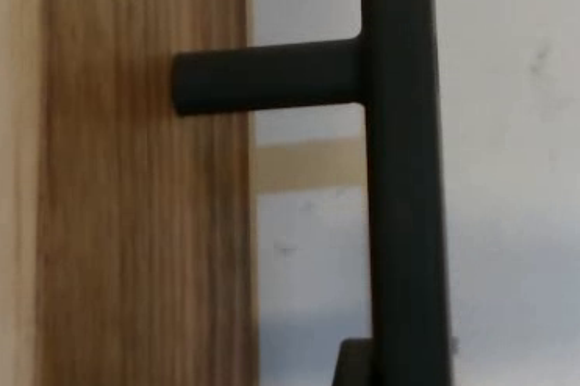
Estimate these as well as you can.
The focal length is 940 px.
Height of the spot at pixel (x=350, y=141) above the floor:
0.000 m
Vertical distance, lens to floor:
0.249 m
